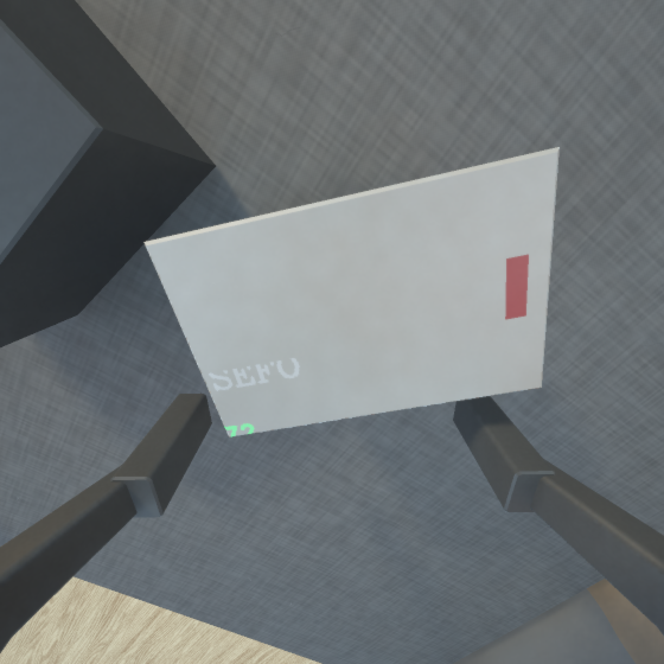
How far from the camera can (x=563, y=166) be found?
0.438ft

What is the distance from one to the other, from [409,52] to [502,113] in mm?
46

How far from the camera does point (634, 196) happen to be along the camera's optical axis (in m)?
0.138

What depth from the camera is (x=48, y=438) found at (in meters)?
0.199

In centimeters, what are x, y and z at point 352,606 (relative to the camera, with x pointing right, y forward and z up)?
(1.9, 27.2, -25.1)

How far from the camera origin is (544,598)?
0.863ft

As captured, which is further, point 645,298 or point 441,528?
point 441,528

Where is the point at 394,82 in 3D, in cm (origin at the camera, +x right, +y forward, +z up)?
(2.6, 12.3, 10.3)

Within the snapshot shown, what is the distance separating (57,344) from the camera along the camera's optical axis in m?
0.172

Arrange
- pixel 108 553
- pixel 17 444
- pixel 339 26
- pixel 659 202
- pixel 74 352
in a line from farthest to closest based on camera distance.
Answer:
pixel 108 553 > pixel 17 444 > pixel 74 352 > pixel 659 202 > pixel 339 26

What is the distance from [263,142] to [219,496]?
228 millimetres

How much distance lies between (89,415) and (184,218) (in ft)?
0.477

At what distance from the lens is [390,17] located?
0.115 metres

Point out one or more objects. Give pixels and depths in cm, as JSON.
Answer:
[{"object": "box", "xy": [370, 297], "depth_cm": 6.6}]

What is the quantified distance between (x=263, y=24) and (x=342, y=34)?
3.1 centimetres

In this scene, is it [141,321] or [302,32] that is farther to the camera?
[141,321]

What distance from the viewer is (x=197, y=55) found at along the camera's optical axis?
0.394ft

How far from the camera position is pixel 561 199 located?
0.455ft
